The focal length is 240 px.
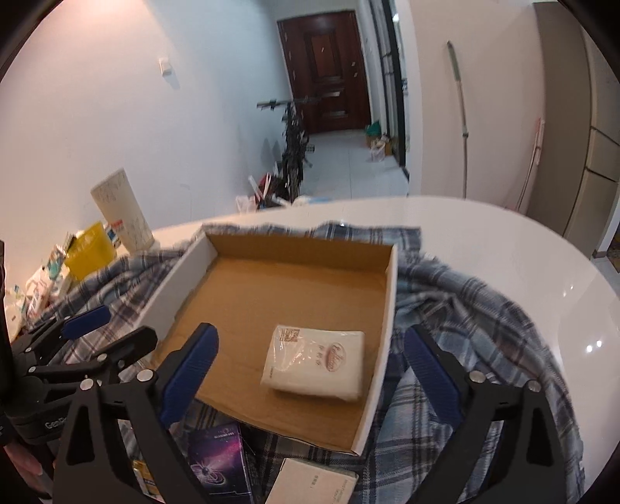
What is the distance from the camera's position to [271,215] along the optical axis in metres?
0.398

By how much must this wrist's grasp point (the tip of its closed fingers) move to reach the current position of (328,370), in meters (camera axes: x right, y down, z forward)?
(0.013, 0.046, 0.033)

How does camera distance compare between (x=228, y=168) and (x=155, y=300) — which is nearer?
(x=155, y=300)

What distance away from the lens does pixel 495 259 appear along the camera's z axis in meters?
0.240

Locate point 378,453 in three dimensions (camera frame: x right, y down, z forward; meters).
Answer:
(0.047, 0.132, 0.116)

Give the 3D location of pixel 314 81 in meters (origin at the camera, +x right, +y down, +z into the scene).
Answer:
(0.084, -2.792, 2.996)

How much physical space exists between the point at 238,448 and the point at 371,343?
13.8 centimetres

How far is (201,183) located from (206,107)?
0.524 m

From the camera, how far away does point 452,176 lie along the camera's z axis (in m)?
1.176

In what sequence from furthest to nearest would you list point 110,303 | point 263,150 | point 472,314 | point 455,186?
point 263,150 > point 455,186 > point 110,303 > point 472,314

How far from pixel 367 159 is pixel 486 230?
2.506m

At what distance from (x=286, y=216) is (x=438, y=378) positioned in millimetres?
348

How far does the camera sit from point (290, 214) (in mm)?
390

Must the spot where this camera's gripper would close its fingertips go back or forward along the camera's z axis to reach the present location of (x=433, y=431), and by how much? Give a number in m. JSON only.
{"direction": "back", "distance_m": 0.019}

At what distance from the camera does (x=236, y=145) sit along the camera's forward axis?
161.3 centimetres

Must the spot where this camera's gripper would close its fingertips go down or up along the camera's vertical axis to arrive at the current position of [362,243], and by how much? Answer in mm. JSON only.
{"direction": "up", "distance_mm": 52}

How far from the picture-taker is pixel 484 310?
0.529ft

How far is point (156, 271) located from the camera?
29.5cm

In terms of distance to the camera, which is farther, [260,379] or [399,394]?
[260,379]

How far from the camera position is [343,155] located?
2.694 meters

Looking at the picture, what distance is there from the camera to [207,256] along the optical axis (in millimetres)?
300

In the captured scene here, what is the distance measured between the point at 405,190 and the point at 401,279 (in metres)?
1.870

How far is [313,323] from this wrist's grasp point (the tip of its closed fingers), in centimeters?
9.2

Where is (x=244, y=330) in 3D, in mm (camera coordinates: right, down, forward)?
(-65, 72, 225)

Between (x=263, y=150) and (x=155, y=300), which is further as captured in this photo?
(x=263, y=150)

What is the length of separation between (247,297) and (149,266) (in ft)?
0.600

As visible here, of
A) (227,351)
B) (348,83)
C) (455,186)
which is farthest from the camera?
(348,83)
